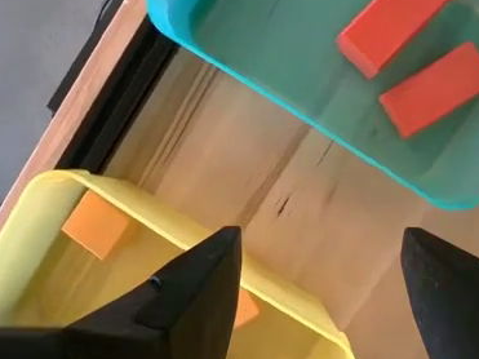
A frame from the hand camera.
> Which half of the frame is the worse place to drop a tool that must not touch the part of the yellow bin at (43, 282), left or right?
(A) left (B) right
A
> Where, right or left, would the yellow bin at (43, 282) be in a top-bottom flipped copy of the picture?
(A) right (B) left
B
